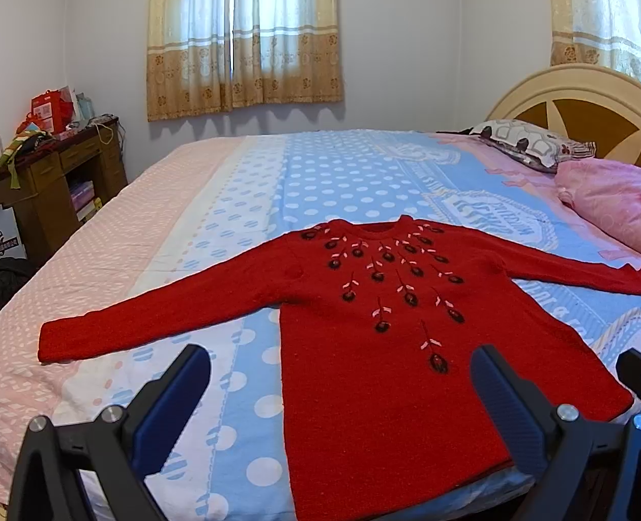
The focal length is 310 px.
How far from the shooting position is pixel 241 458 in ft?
0.759

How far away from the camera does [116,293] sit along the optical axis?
443 millimetres

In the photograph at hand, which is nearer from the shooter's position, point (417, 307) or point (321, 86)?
point (417, 307)

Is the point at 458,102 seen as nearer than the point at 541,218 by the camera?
No

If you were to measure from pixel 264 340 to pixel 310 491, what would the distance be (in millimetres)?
203

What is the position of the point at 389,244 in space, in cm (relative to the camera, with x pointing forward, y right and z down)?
(55.0, 12.4, -2.8)

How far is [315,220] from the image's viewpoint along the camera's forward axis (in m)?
0.648

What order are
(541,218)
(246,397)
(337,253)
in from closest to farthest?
(246,397) → (337,253) → (541,218)

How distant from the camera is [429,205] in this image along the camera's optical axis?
69.3 centimetres

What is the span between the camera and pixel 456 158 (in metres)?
1.044

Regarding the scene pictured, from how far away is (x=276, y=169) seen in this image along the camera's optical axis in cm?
92.4

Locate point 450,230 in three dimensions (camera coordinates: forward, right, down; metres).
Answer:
(0.580, 0.259, -0.060)

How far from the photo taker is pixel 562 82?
976mm

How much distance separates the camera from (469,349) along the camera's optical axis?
314 mm

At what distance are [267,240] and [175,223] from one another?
0.818 feet

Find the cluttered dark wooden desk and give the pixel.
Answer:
(50,175)

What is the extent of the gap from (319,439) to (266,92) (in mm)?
2258

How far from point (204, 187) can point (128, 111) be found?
75.15 inches
